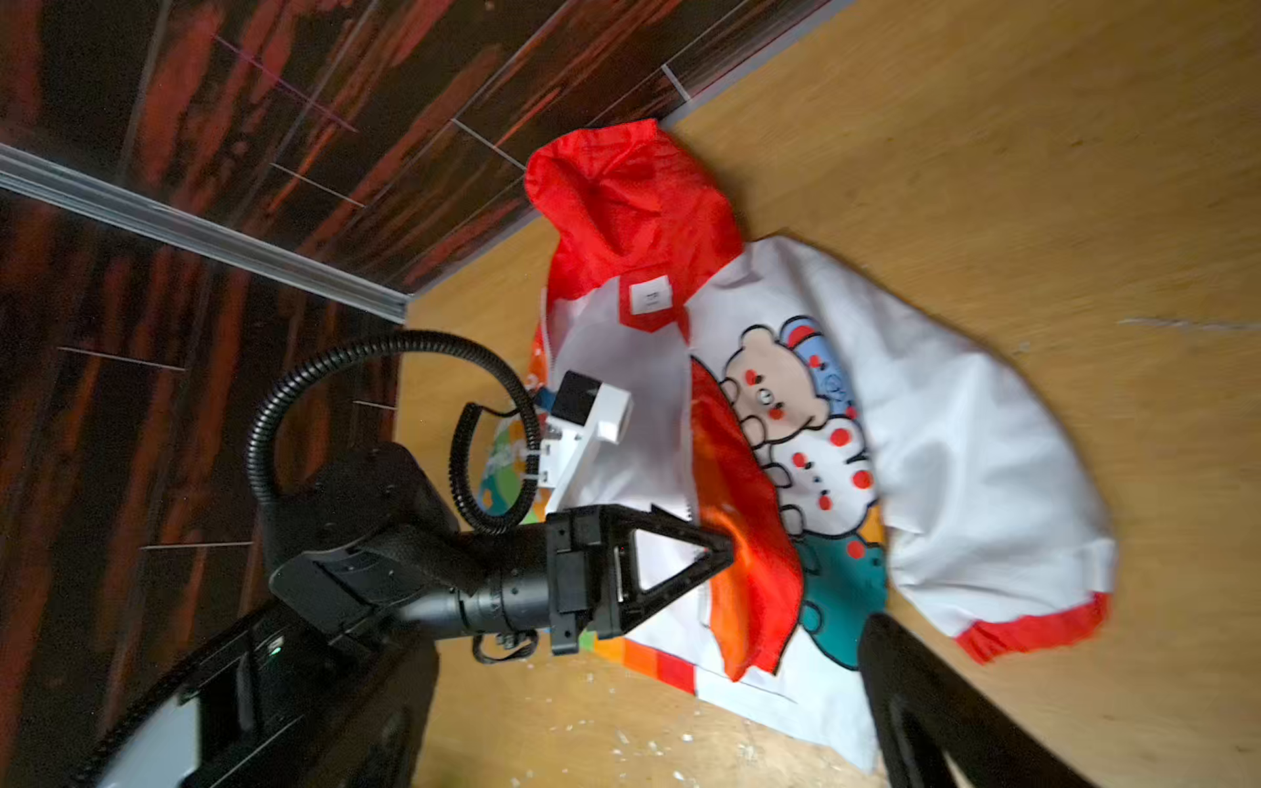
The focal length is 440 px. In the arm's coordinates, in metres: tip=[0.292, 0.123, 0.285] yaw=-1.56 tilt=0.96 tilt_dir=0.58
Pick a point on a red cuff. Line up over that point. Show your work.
Red cuff: pixel (1031, 633)
Where the gripper would land: (871, 566)
Error right in the picture: about 0.074 m
Error up in the picture: about -0.030 m
Picture right, in the arm's axes = (cos(yaw), sin(yaw)) = (cos(-1.56), sin(-1.56)) = (0.011, -1.000)
Picture up, in the arm's axes = (-sin(yaw), cos(yaw)) = (1.000, 0.011)
Move = error right * picture right + error up * picture up = 0.074 * (0.011, -1.000) + (-0.030) * (1.000, 0.011) = (-0.029, -0.074) m
New position = tip + move = (0.292, 0.123) + (-0.029, -0.074) = (0.263, 0.049) m
Length of the move = sqrt((-0.029)^2 + (-0.074)^2) = 0.079 m
Lined up already (within 0.02 m)? 0.079 >= 0.02, so no
